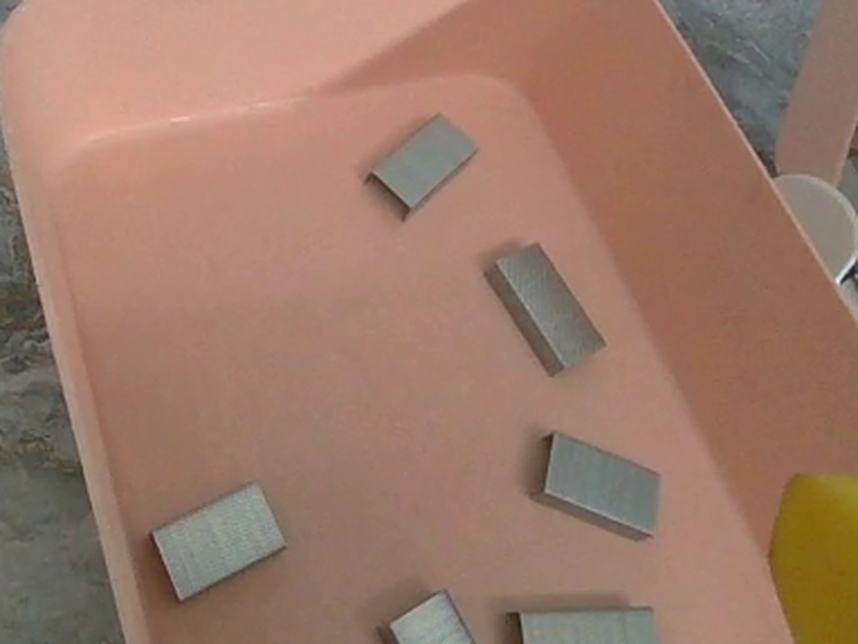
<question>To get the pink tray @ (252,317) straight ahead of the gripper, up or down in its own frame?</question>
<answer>down</answer>
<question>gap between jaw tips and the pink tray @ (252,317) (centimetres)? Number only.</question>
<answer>8.2</answer>
